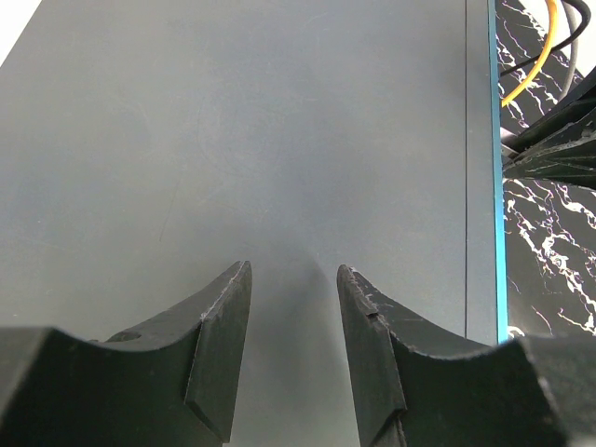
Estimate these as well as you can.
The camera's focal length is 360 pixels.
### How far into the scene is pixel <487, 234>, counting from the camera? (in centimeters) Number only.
18.8

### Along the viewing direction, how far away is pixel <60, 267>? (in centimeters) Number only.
15.8

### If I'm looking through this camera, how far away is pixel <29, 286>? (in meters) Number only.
0.153

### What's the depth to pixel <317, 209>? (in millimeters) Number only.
186

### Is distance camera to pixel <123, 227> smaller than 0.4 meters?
Yes.

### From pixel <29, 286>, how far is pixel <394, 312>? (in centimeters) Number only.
15.3

